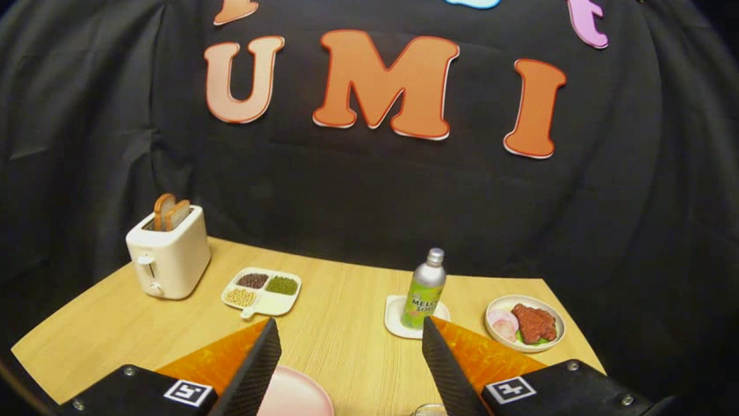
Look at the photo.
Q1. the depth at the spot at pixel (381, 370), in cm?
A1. 39.1 cm.

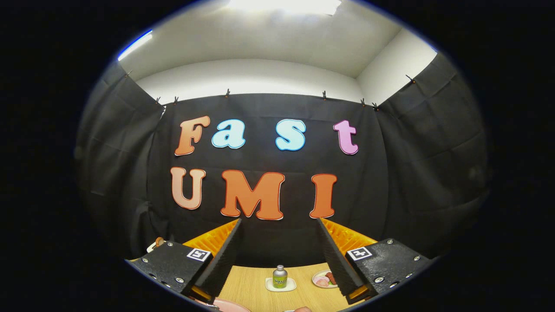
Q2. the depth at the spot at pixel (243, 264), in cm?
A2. 59.5 cm.

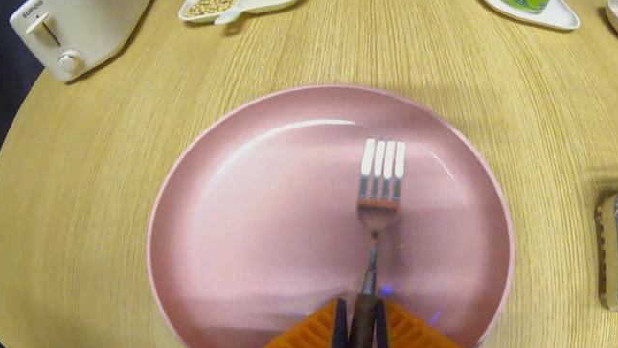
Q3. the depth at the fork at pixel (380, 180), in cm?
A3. 17.8 cm.

